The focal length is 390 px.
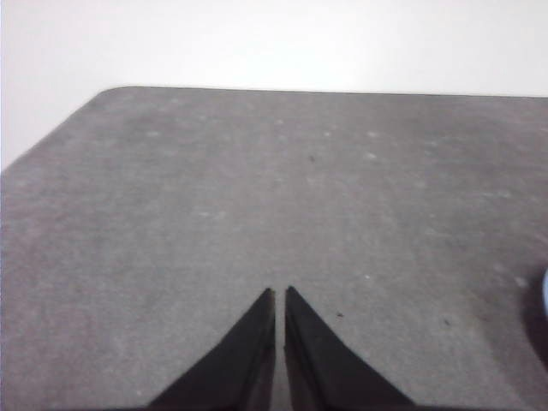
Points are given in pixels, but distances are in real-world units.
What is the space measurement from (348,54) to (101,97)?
16.74 inches

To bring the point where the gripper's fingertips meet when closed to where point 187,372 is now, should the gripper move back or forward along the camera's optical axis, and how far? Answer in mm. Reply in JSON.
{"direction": "back", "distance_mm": 46}

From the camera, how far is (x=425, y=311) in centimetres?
27.9

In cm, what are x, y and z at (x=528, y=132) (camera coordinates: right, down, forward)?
(36.6, -10.9, 57.6)

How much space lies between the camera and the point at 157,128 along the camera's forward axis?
544 millimetres

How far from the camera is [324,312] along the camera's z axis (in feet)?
0.903

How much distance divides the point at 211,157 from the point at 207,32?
287 millimetres

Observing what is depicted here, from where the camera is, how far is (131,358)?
240 millimetres

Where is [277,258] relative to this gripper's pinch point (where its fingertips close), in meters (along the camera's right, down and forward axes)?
(-0.003, 0.014, 0.199)

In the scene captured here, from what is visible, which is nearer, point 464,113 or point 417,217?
point 417,217

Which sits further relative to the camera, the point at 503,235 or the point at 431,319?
the point at 503,235

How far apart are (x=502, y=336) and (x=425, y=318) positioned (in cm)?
4.9

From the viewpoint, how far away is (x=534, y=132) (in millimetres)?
576

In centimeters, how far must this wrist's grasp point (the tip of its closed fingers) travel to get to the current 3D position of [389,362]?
15.3

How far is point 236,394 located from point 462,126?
1.997 feet

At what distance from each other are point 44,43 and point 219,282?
0.591m

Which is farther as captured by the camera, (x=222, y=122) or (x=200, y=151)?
(x=222, y=122)

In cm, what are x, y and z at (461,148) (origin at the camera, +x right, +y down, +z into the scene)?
(24.2, -7.7, 52.1)

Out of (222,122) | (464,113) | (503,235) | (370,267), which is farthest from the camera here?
(464,113)

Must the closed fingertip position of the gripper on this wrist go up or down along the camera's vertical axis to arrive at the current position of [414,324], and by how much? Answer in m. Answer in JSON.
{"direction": "down", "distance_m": 0.052}

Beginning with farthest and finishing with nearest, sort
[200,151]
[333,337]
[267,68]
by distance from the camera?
[267,68] > [200,151] > [333,337]

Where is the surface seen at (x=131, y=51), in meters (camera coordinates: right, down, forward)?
(-0.252, -0.261, 0.660)

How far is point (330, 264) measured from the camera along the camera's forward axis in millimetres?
318

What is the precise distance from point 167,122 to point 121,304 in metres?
0.349

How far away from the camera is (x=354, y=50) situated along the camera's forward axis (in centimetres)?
67.1

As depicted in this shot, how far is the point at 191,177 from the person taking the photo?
431 mm

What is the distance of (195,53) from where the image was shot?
66.6cm
